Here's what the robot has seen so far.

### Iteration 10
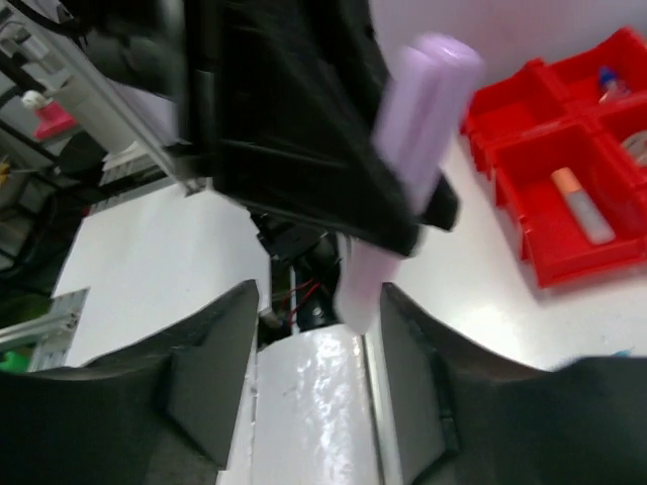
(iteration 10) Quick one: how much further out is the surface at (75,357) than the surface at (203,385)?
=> 563 millimeters

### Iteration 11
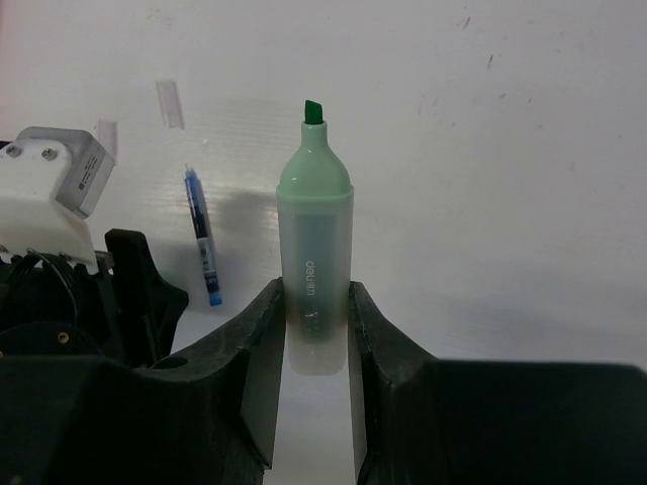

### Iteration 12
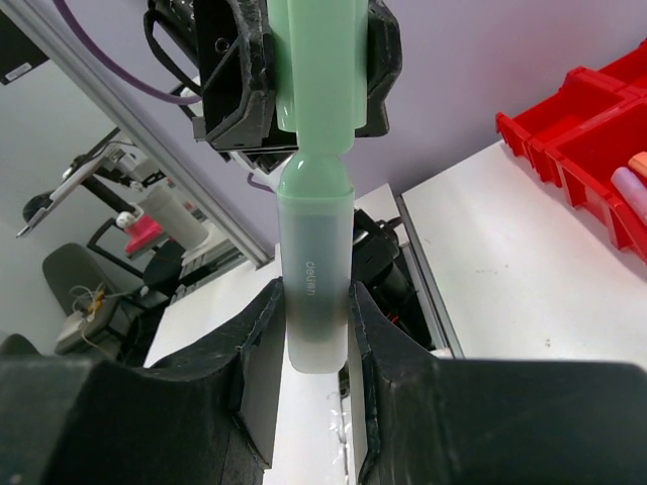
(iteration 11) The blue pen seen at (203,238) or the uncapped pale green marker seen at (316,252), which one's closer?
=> the uncapped pale green marker
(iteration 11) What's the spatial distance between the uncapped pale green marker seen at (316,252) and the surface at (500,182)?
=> 229 millimeters

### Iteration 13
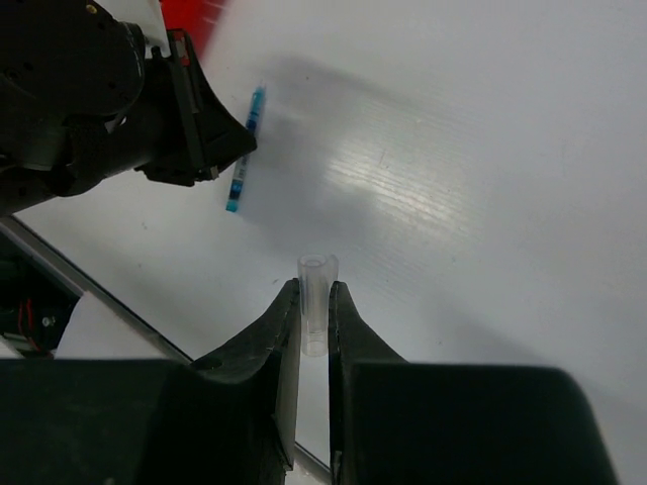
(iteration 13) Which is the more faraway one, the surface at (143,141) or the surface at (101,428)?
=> the surface at (143,141)
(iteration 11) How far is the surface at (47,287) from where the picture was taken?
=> 210 millimeters
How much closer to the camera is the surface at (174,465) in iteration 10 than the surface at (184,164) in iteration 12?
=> 640 millimeters
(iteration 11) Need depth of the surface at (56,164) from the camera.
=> 185 millimeters
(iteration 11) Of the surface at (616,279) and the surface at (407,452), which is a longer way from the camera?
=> the surface at (616,279)
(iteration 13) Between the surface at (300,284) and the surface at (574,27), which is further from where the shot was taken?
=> the surface at (574,27)
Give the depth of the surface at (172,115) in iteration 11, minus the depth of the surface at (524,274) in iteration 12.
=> -125 millimeters
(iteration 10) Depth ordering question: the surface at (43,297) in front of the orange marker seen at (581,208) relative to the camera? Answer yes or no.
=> no
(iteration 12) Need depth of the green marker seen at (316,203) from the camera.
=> 114 millimeters
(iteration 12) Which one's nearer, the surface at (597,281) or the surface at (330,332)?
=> the surface at (330,332)
